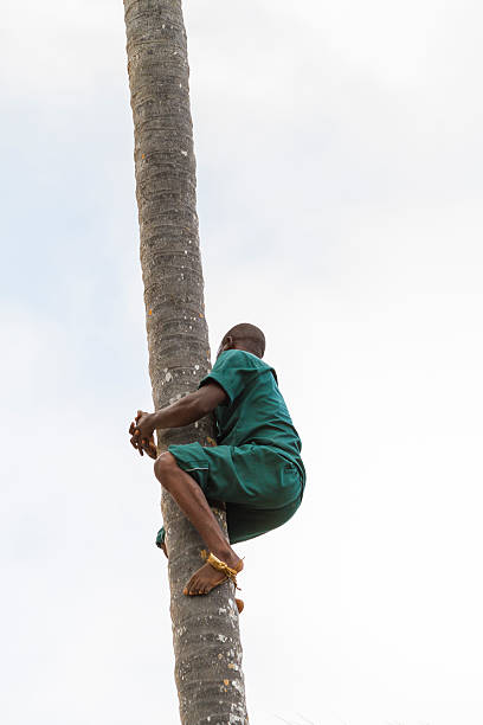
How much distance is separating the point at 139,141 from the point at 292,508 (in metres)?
2.32

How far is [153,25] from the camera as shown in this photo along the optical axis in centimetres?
1180

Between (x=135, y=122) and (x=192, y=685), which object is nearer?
(x=192, y=685)

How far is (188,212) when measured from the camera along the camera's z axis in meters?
10.7

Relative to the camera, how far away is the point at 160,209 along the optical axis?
10.6 m

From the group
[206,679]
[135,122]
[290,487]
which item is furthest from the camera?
[135,122]

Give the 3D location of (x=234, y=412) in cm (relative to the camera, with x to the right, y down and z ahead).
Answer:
(-3, 24, 992)

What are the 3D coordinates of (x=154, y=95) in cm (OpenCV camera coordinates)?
(-46, -142, 1126)

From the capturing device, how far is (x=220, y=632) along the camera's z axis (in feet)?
27.6

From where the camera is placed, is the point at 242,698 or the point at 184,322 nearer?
the point at 242,698

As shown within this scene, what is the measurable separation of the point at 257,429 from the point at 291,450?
0.19 m

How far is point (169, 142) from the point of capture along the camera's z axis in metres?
11.0

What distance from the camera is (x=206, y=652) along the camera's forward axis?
8297mm

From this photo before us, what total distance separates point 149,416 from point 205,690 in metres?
1.61

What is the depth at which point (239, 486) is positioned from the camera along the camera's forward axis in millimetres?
9180

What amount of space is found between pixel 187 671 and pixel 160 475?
1.01m

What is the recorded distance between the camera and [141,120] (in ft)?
36.8

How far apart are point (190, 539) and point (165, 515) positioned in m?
0.37

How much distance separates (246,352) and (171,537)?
1.46 m

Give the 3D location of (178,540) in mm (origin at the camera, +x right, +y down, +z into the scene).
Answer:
(-269, 758, 9000)

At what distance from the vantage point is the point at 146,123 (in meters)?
11.1

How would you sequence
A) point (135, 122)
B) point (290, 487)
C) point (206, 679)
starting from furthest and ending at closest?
point (135, 122) > point (290, 487) > point (206, 679)
